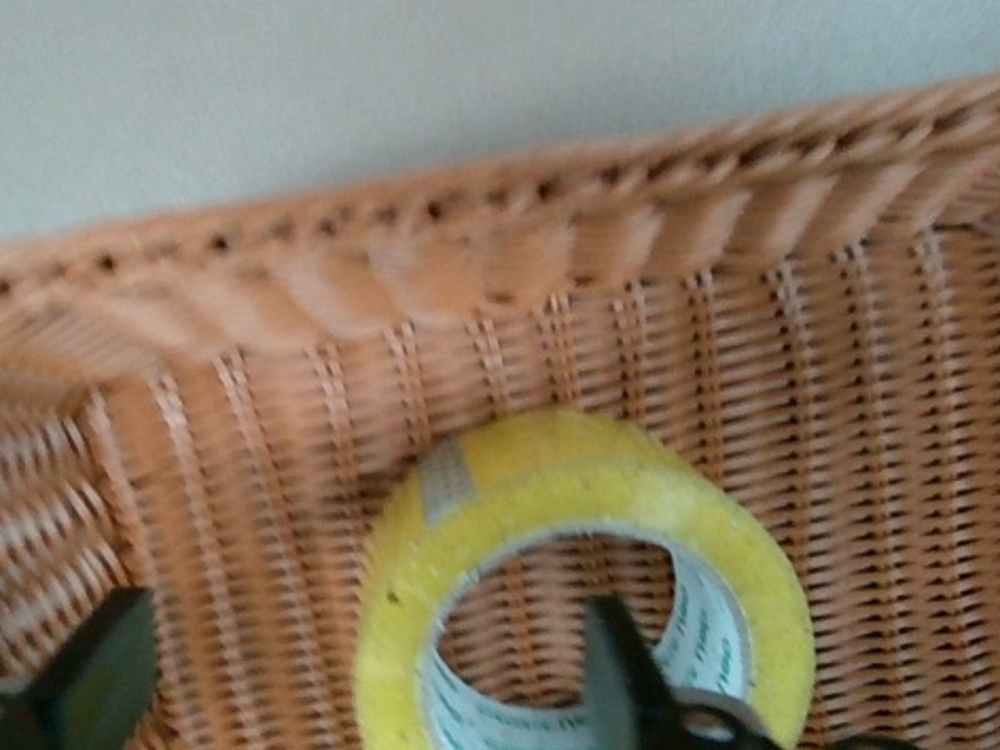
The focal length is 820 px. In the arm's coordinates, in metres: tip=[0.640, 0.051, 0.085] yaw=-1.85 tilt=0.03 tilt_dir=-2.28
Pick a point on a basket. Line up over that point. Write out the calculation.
Basket: at (835, 295)
Going straight down, the gripper lands at: (375, 587)
Error right in the picture ≈ 0.133 m
Error up in the picture ≈ 0.064 m
Picture right, in the arm's axes = (cos(yaw), sin(yaw)) = (cos(-1.85), sin(-1.85)) = (-0.276, -0.961)
Picture up, in the arm's axes = (-sin(yaw), cos(yaw)) = (0.961, -0.276)
Move = error right × picture right + error up × picture up = 0.133 × (-0.276, -0.961) + 0.064 × (0.961, -0.276) = (0.025, -0.145) m
Target = tip + move = (0.640, 0.051) + (0.025, -0.145) = (0.665, -0.094) m
Length of the move = √(0.025² + (-0.145)²) = 0.147 m
Lined up already (within 0.02 m)? 0.147 ≥ 0.02, so no
